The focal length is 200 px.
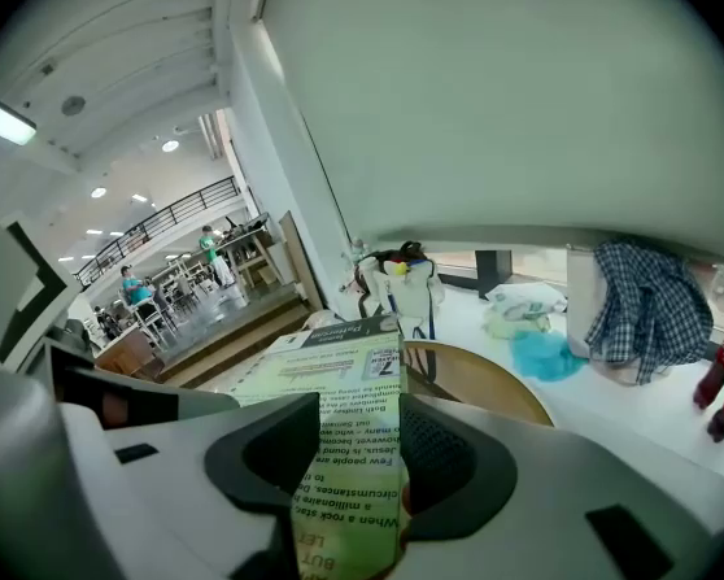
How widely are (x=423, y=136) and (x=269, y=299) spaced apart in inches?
91.33

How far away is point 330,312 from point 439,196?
833mm

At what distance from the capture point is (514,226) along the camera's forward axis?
15.69 inches

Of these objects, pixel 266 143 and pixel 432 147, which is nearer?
pixel 432 147

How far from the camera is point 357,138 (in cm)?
72.2

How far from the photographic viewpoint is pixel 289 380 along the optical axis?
154 mm

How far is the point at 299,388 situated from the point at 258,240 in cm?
241.5

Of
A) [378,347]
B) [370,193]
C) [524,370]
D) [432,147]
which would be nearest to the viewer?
[378,347]

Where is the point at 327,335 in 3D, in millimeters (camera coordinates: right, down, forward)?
(-38, 50, 210)

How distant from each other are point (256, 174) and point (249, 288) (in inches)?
73.79

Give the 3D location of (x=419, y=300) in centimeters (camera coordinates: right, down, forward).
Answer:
(18.6, 3.3, 61.1)

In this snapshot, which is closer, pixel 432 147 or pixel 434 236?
pixel 432 147

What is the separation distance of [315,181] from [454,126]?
0.94m

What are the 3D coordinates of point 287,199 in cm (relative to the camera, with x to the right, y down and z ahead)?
(-52.0, -64.3, 125.3)

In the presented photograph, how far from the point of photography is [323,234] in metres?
1.22

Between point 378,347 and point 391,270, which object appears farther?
point 391,270

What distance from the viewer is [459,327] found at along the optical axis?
1.831ft

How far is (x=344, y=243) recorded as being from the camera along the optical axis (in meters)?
1.29

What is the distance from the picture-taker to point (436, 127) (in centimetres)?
43.3

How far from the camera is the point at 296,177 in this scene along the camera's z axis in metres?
1.06

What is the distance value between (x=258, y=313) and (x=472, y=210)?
2165mm

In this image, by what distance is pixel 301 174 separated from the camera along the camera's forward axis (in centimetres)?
107.4

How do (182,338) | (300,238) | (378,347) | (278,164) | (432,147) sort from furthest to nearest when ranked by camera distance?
(182,338) → (300,238) → (278,164) → (432,147) → (378,347)
